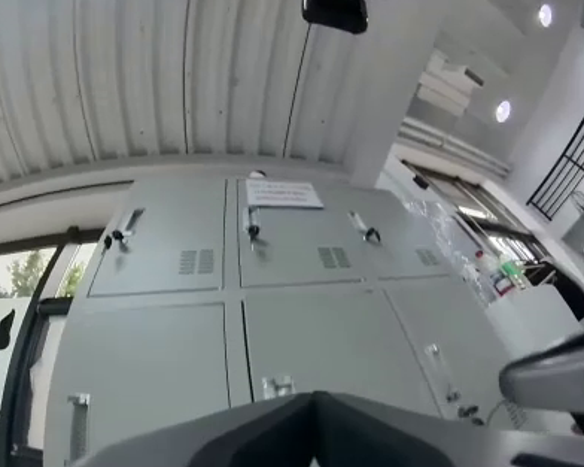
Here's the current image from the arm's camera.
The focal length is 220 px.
Say how far the spot at (155, 414) is from the spot at (304, 375). I need it in m. 0.214 m
Which of the spot at (490, 118) and the spot at (155, 414) is at the greater distance from the camera? The spot at (490, 118)
quick q: the spot at (358, 209) under 0.29 m from the cam? (yes/no) No
Along the viewing direction, how far away is the spot at (304, 375) (m)? 0.282 m
Depth-wise, which is further back, the spot at (112, 200) or the spot at (498, 191)? The spot at (498, 191)
quick q: the spot at (410, 391) under 0.53 m from the cam? (yes/no) Yes
